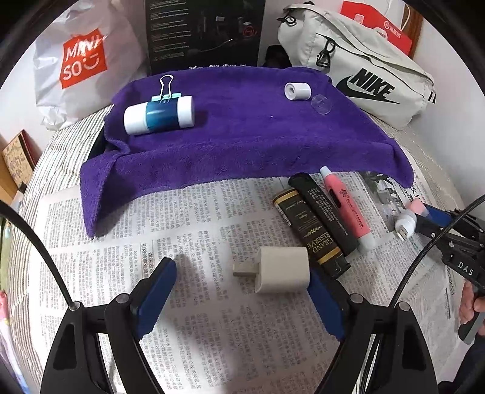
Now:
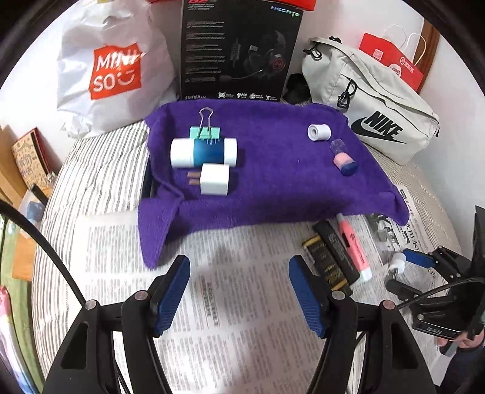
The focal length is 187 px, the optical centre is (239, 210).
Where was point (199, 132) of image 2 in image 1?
[159, 99]
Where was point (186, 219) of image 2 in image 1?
[125, 175]
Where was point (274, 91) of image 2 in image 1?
[248, 60]
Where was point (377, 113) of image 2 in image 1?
[363, 70]
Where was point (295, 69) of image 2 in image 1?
[273, 40]
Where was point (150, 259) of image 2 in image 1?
[88, 225]
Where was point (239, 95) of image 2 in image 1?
[210, 67]
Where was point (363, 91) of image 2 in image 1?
[344, 50]
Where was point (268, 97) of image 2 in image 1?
[243, 66]
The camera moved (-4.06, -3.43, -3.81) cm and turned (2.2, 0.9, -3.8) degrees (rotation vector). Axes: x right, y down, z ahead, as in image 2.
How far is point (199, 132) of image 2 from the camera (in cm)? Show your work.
Same point in image 1: (159, 99)
Lens distortion: too large to triangulate
Depth ~ 23.3 cm
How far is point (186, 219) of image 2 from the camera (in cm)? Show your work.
Same point in image 1: (125, 175)
Lens distortion: too large to triangulate
Depth ~ 15.9 cm
